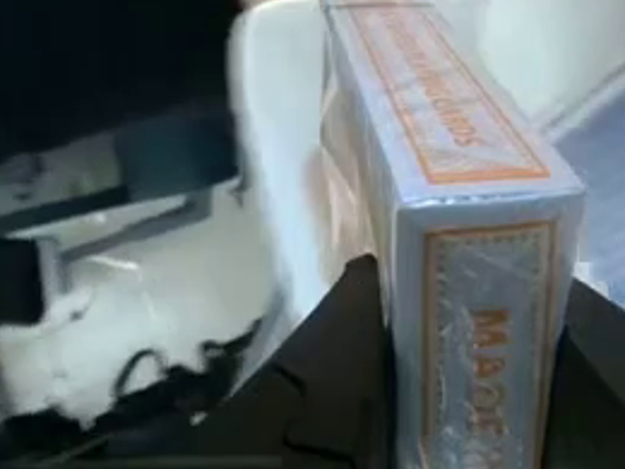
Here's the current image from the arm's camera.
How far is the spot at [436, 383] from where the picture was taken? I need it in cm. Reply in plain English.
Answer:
The spot at [436, 383] appears at a camera distance of 8.0 cm.
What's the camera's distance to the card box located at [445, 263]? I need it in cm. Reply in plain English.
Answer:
The distance between the lens and the card box located at [445, 263] is 7.3 cm.
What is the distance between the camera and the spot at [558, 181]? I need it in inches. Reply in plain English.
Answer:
From the viewpoint of this photo, the spot at [558, 181] is 2.9 in away.
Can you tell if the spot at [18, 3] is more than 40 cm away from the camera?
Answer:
yes
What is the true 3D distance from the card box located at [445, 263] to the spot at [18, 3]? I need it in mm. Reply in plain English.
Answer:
The straight-line distance between the card box located at [445, 263] and the spot at [18, 3] is 666 mm.
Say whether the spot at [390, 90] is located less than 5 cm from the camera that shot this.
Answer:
no
